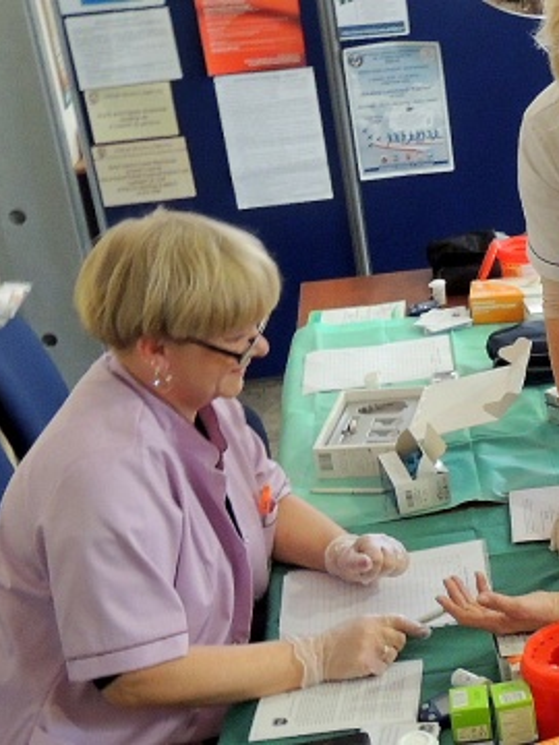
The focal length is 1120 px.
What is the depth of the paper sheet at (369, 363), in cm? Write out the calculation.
Edges: (303, 373), (453, 354)
Real span ≈ 30.9 cm
Span in the image = √((453 - 303)² + (373 - 354)²) = 151 px
Distance = focal length × real span / span in the image = 1120 × 30.9 / 151 = 229.2 cm
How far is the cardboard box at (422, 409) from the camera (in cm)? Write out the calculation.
Edges: (313, 448), (523, 386)
Real span ≈ 36.1 cm
Span in the image = √((523 - 313)² + (448 - 386)²) = 219 px
Distance = focal length × real span / span in the image = 1120 × 36.1 / 219 = 184.6 cm
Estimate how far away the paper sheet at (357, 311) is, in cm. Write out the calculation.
Edges: (319, 319), (406, 308)
Real span ≈ 20.3 cm
Span in the image = √((406 - 319)² + (319 - 308)²) = 88 px
Distance = focal length × real span / span in the image = 1120 × 20.3 / 88 = 258.4 cm
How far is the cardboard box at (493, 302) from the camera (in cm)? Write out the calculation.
Edges: (468, 302), (525, 302)
Real span ≈ 12.3 cm
Span in the image = 525 - 468 = 57 px
Distance = focal length × real span / span in the image = 1120 × 12.3 / 57 = 241.7 cm
